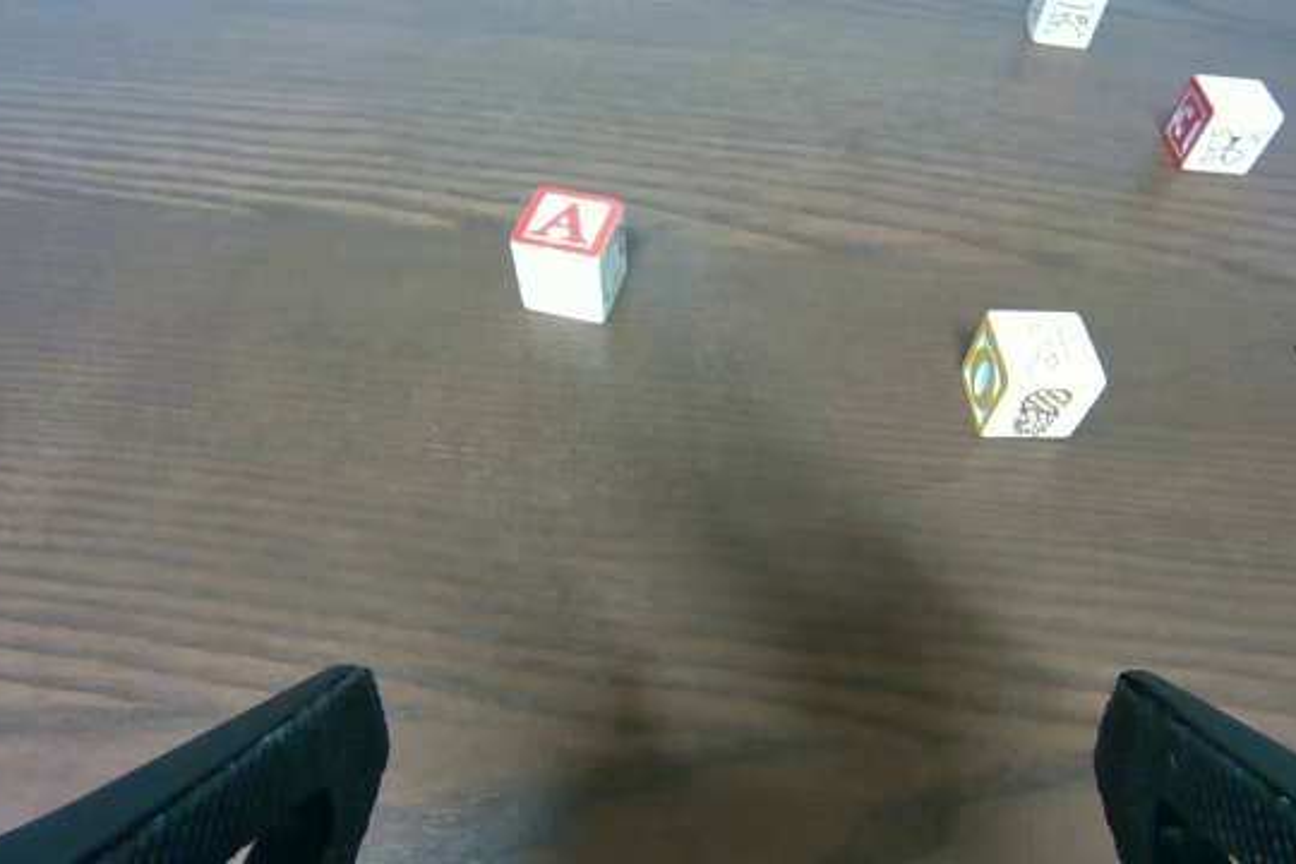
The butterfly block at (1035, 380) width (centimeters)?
About 4 centimeters
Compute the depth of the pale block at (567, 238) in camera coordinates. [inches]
About 10 inches
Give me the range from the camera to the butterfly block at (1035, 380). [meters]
About 0.23 meters
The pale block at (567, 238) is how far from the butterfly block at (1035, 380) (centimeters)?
About 15 centimeters
